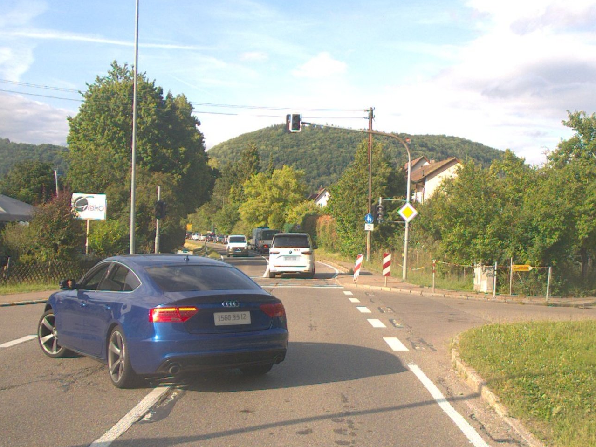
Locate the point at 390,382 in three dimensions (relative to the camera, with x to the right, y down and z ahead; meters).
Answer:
(1.05, 1.71, 8.43)

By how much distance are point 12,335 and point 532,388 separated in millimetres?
9472

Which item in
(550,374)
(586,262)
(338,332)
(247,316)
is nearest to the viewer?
(247,316)

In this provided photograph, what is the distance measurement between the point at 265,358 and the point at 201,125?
6701 centimetres

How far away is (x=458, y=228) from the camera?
89.4 feet

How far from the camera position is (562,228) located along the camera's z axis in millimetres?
25592

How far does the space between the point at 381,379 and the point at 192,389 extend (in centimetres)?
217

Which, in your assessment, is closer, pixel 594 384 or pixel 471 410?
pixel 471 410

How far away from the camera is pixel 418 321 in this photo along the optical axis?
1524 centimetres

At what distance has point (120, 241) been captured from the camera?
38.9 metres

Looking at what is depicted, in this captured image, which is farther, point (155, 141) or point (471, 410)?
point (155, 141)

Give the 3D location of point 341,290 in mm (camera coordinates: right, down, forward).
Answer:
(1452, 2120, 24809)

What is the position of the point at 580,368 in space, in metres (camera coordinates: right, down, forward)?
(3.47, 1.70, 9.07)

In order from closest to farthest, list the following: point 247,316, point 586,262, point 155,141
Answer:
point 247,316 < point 586,262 < point 155,141

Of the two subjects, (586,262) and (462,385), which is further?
(586,262)

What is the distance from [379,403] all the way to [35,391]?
3.62m

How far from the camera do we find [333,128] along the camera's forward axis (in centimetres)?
3043

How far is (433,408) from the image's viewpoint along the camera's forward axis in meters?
7.10

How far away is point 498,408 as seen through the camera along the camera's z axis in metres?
7.18

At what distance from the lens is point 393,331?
1344 cm

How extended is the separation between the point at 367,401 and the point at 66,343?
4.91 m

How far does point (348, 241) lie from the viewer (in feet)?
189

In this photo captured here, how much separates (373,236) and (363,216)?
227 centimetres
